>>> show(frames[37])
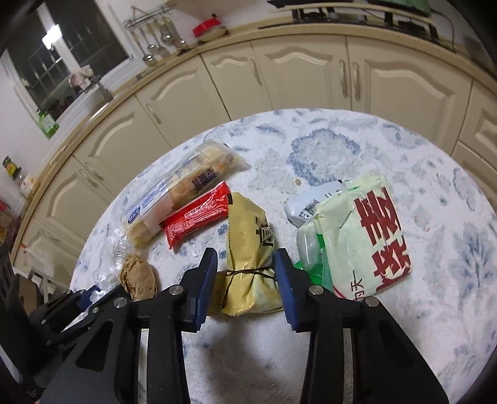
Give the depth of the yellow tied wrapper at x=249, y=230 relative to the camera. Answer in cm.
11.5
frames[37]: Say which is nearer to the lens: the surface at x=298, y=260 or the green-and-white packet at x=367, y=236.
green-and-white packet at x=367, y=236
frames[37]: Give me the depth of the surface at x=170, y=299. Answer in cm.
7.0
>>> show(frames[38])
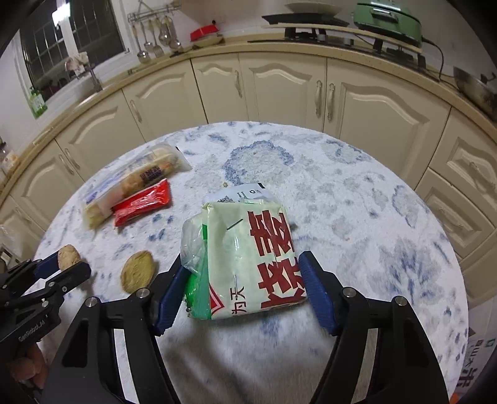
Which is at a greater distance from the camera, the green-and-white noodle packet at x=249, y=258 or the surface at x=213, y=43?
surface at x=213, y=43
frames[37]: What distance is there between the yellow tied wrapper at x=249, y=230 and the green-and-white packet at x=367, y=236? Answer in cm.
7.0
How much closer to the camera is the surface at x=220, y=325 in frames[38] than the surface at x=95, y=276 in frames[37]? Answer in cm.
7.0
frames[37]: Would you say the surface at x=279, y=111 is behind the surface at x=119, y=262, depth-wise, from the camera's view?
yes
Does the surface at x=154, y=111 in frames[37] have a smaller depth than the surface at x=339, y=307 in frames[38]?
no
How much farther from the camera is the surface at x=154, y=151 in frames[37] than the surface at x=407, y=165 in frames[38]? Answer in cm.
50.9
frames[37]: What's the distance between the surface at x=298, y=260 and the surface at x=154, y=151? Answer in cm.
103.7
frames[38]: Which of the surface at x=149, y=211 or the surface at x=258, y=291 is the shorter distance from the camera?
surface at x=258, y=291
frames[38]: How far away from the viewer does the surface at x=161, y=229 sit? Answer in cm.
16.3
